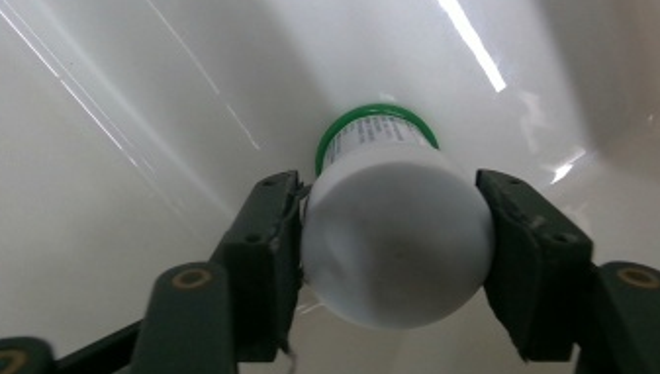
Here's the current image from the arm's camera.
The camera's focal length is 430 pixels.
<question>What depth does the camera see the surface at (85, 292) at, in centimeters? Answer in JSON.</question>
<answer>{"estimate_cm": 16.1}</answer>
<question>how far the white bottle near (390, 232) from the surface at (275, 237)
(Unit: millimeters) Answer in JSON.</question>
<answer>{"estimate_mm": 23}</answer>
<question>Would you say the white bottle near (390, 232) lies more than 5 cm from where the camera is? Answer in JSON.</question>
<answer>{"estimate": true}</answer>
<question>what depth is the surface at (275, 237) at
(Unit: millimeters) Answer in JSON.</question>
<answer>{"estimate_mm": 75}</answer>
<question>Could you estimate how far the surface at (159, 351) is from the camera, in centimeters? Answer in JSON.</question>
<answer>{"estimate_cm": 5.6}</answer>
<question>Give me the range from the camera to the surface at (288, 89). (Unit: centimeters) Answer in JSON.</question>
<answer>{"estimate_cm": 13.0}</answer>
